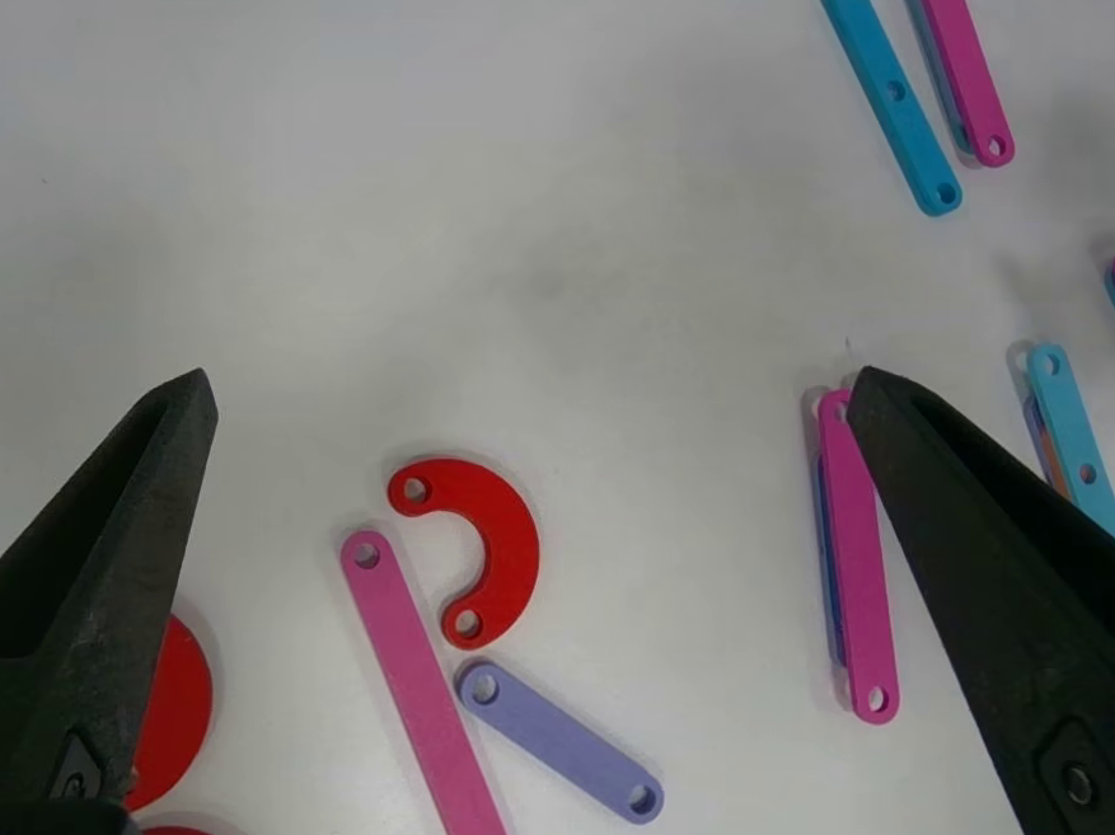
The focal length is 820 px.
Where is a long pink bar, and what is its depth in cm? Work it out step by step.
Pixel: (846, 481)
Endpoints: (836, 390), (877, 723)
Span in the image = √((877 - 836)² + (723 - 390)²) = 336 px
Real span ≈ 13.1 cm
Depth = focal length × real span / span in the image = 820 × 13.1 / 336 = 32.0 cm
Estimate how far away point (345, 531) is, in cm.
28.8
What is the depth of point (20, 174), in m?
0.28
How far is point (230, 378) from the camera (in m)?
0.29
